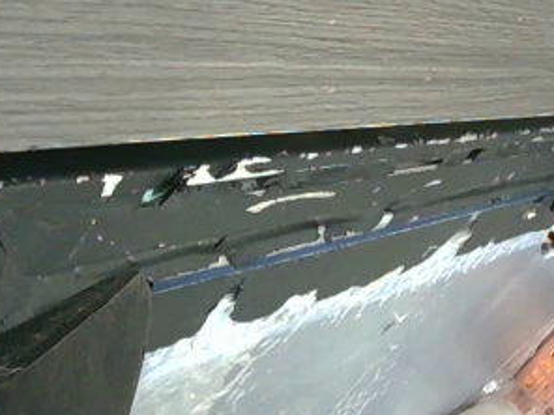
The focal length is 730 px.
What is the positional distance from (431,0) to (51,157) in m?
0.141

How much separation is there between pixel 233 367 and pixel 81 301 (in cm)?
26.3

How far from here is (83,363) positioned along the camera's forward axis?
0.117 metres

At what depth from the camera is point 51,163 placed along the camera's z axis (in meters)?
0.212

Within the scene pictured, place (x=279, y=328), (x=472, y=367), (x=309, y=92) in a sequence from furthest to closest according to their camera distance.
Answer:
(x=472, y=367)
(x=279, y=328)
(x=309, y=92)

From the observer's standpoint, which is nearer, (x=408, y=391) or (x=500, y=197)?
(x=500, y=197)

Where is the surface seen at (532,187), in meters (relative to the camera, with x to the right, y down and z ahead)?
(0.173, -0.013, 0.480)

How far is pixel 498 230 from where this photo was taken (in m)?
0.489

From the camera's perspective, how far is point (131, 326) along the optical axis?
0.140m

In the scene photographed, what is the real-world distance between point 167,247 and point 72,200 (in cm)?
5.4

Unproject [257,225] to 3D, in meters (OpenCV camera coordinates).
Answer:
(-0.007, 0.007, 0.300)

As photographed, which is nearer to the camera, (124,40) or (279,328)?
(124,40)

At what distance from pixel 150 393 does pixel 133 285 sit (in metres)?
0.216

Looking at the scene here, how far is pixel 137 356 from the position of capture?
145 millimetres

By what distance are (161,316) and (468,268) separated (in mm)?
280

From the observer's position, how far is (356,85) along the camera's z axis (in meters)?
0.269

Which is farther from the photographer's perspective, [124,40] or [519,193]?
[519,193]

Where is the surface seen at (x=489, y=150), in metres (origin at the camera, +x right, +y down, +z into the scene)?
(0.116, -0.031, 0.390)

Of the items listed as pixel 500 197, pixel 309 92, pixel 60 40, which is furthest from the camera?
pixel 500 197

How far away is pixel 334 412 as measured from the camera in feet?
1.833

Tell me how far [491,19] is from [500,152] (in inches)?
4.87

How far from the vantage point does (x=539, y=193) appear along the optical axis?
491mm

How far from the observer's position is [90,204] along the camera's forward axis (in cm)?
23.1
